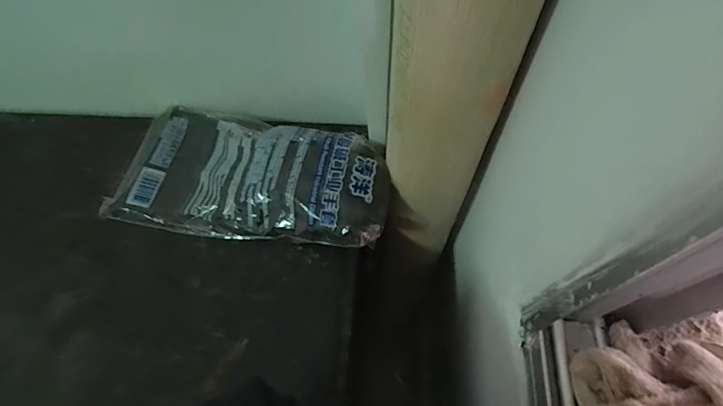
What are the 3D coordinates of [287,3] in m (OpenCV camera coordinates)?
(-0.126, -0.342, 0.723)

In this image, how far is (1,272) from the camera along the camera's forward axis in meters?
0.517

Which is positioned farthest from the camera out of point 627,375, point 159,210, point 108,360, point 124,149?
point 124,149

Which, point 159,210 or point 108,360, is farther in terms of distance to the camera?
point 159,210

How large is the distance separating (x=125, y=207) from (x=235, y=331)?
212 millimetres

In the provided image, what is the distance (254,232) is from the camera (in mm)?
513

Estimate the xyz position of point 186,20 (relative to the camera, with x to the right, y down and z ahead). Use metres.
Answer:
(-0.217, -0.226, 0.524)

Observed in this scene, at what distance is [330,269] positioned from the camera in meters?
0.511

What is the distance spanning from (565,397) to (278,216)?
0.339 m

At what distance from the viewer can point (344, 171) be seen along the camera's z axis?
0.492m

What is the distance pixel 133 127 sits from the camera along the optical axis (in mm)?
674

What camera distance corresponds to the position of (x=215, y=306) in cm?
49.4

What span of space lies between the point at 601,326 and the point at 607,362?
0.059 meters

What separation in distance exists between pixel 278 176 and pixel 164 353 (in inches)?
9.16

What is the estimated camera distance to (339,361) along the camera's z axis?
1.509 ft

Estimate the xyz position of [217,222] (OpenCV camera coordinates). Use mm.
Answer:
(-178, 24, 523)

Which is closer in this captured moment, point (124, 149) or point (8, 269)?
point (8, 269)

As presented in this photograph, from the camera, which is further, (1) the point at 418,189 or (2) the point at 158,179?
(2) the point at 158,179

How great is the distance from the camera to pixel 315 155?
508mm

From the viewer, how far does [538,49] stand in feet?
1.068

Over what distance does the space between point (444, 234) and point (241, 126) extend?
1.068 ft

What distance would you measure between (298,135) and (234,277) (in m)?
0.192

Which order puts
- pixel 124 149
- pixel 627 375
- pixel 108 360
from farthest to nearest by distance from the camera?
1. pixel 124 149
2. pixel 108 360
3. pixel 627 375
